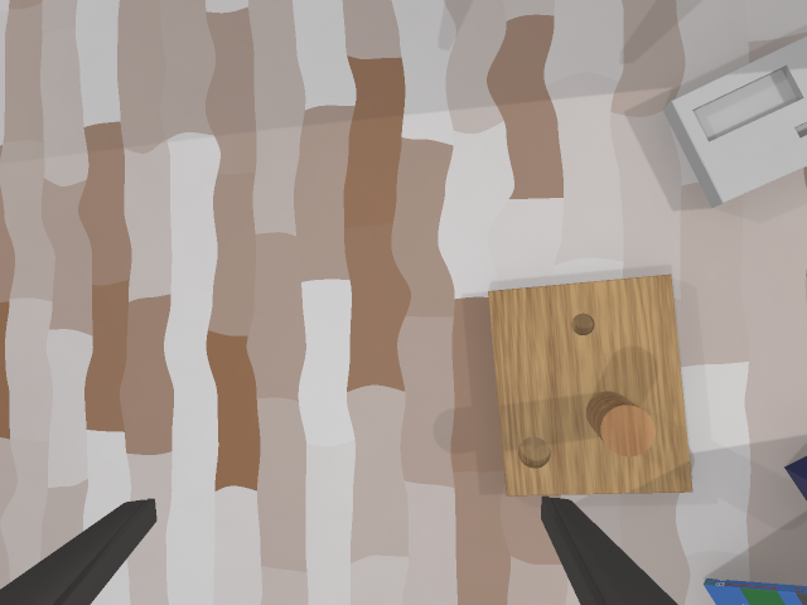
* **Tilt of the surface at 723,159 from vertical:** 90 degrees
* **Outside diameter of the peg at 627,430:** 2.5 centimeters
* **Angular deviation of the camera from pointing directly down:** 10 degrees
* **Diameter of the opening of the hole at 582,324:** 1.3 centimeters
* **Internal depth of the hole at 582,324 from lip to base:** 0.6 centimeters
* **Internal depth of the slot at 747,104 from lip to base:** 0.5 centimeters
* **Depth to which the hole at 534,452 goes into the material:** 0.6 centimeters
